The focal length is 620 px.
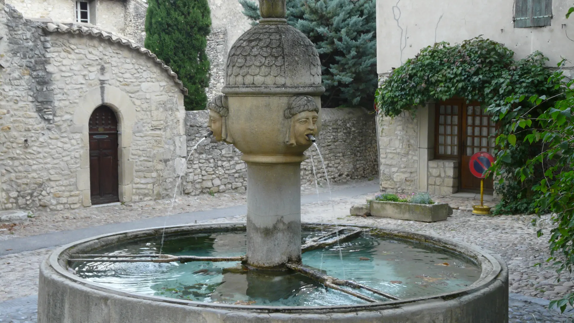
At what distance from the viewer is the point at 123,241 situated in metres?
6.02

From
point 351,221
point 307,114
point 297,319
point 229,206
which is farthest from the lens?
point 229,206

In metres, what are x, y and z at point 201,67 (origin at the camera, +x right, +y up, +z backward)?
(-2.26, 2.48, -16.45)

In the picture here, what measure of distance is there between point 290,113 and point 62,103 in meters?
8.17

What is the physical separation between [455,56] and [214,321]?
393 inches

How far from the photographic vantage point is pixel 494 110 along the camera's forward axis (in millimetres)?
4680

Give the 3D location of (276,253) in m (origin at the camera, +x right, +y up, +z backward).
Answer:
(-0.09, -0.75, -5.07)

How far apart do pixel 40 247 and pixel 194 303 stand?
19.9ft

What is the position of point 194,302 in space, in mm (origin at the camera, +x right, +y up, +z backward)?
(-556, -846, -3746)

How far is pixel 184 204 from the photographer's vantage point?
13078 millimetres

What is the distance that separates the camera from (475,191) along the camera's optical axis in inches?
525

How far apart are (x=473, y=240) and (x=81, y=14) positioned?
16355mm

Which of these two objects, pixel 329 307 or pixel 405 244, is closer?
pixel 329 307

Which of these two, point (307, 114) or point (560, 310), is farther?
point (560, 310)

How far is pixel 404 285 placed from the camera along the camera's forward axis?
4.81 meters

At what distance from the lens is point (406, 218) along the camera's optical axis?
10812mm

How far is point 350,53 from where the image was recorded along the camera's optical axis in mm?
16734

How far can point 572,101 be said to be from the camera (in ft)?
14.3

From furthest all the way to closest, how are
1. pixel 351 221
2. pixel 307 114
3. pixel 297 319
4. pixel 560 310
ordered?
pixel 351 221, pixel 560 310, pixel 307 114, pixel 297 319

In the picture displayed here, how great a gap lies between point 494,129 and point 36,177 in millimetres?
9067

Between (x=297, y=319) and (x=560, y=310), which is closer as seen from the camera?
(x=297, y=319)

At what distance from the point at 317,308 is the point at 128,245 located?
9.54ft

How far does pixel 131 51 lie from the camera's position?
12664 mm
